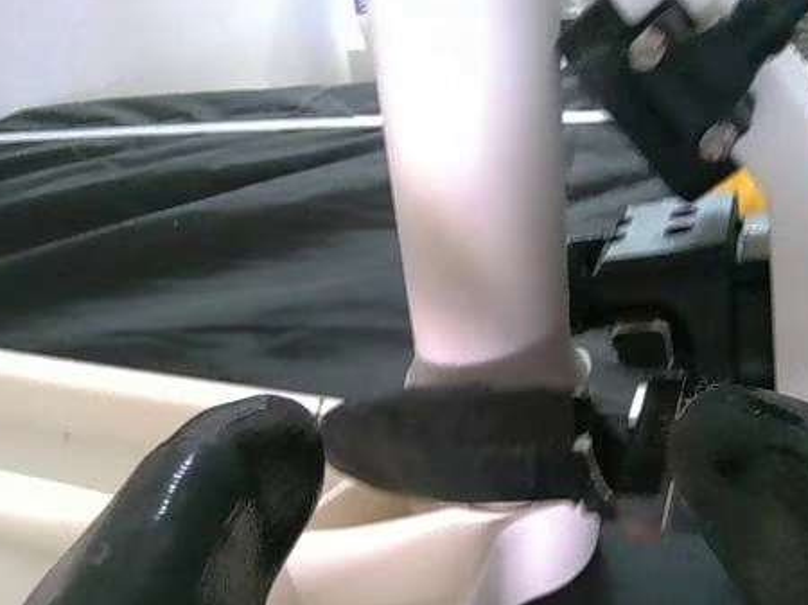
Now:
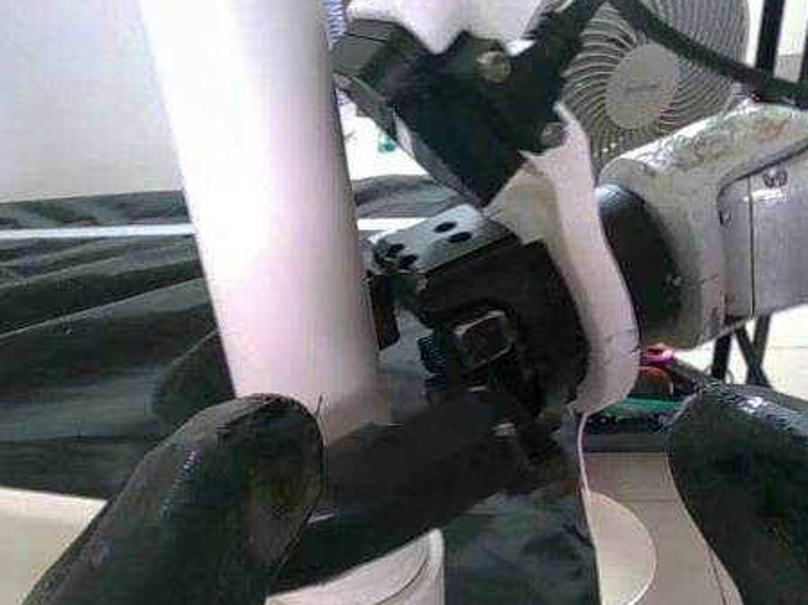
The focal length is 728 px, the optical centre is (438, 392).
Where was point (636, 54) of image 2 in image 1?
out of view
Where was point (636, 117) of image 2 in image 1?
out of view
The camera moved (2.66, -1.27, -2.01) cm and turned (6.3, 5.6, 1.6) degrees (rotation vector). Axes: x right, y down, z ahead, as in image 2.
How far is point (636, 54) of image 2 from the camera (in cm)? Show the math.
In image 1: out of view, so can't triangulate
Depth by eye ~ 57.1 cm
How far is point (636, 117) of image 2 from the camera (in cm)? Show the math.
In image 1: out of view, so can't triangulate
Depth by eye ~ 59.7 cm
